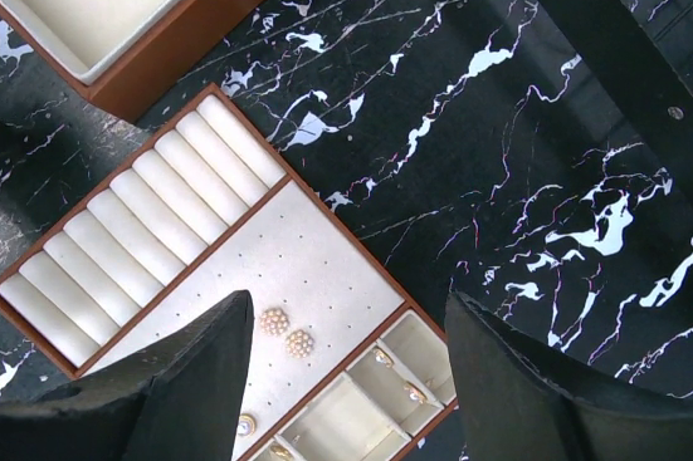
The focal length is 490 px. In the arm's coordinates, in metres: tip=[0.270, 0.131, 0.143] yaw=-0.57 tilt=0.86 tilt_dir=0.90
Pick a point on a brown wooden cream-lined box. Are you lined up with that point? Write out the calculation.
Brown wooden cream-lined box: pixel (204, 216)
Going straight down, the gripper lands at: (326, 271)
Offset right in the image: about -0.062 m
Offset up in the image: about 0.029 m
Image right, in the arm's axes = (cos(yaw), sin(yaw)) = (cos(-0.57), sin(-0.57)) = (0.842, -0.540)
Image up, in the arm's axes = (-sin(yaw), cos(yaw)) = (0.540, 0.842)
Move = offset right * image right + offset up * image up = -0.062 * (0.842, -0.540) + 0.029 * (0.540, 0.842) = (-0.037, 0.058) m
Target = tip + move = (0.270, 0.131) + (-0.037, 0.058) = (0.233, 0.189) m
Length of the move = sqrt((-0.037)^2 + 0.058^2) = 0.069 m
Lined up (within 0.02 m)? 0.069 >= 0.02, so no
